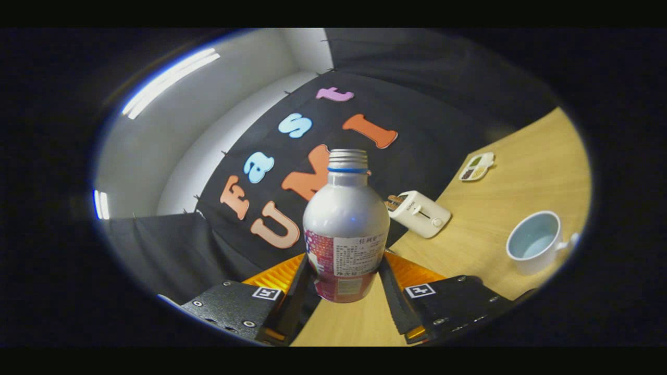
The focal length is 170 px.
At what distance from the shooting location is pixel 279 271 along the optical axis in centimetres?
10.5

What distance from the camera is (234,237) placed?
0.920 meters

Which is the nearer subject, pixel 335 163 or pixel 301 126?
pixel 335 163

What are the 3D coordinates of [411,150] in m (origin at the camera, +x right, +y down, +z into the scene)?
(0.342, -0.232, 0.712)

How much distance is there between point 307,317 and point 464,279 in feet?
3.651

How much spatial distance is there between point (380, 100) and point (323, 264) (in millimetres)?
921

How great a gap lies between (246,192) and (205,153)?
1037 millimetres

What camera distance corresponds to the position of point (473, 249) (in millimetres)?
242

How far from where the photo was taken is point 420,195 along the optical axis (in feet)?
1.393

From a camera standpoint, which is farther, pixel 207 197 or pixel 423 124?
pixel 207 197

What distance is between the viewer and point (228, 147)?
4.105 feet

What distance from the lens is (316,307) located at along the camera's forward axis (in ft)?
2.745

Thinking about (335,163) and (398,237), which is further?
(398,237)

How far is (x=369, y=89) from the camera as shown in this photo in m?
0.761

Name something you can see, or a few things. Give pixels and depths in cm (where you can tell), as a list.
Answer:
- cup (536, 240)
- small tray (476, 166): 40.6 cm
- desk (500, 208)
- bottle (346, 229): 9.7 cm
- white toaster (419, 212): 41.6 cm

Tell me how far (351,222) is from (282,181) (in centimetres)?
84.4

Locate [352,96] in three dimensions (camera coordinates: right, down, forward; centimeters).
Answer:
(8.1, -61.8, 78.5)

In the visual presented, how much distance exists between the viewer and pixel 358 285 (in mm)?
116
